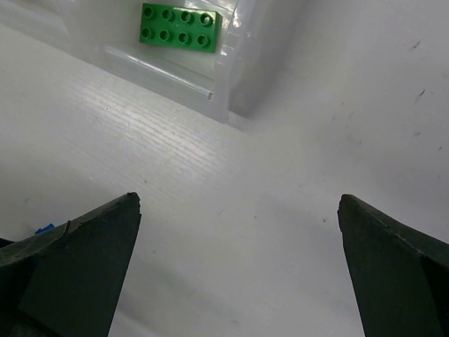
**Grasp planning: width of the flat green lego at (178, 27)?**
I'd put it at 3.0 cm.

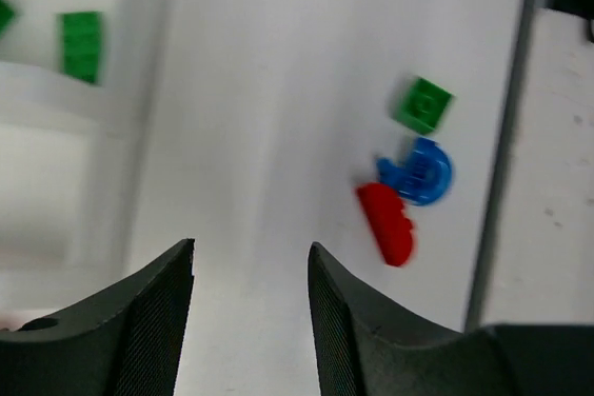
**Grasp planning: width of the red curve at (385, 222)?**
I'd put it at 2.8 cm.

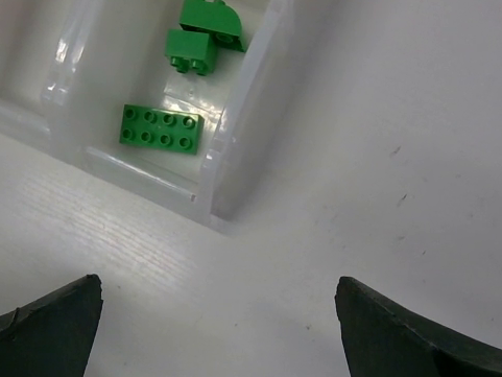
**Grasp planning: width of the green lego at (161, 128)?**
I'd put it at 3.2 cm.

